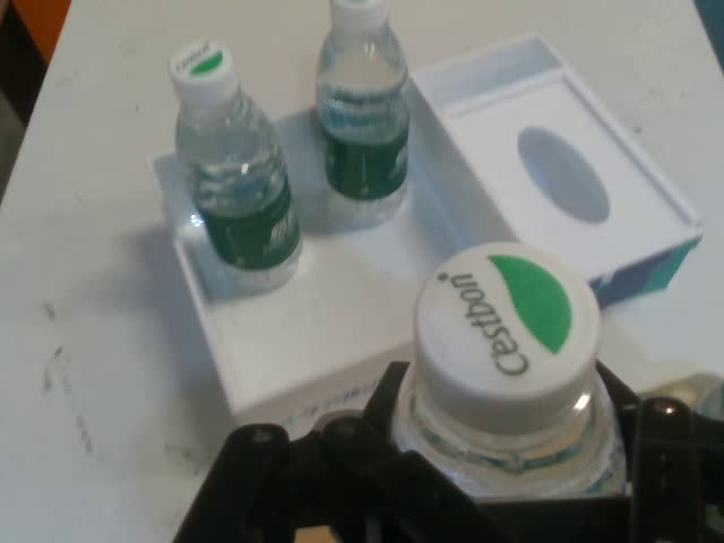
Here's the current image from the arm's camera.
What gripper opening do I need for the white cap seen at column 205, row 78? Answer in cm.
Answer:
3.1 cm
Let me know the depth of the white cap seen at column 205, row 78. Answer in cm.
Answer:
34.2 cm
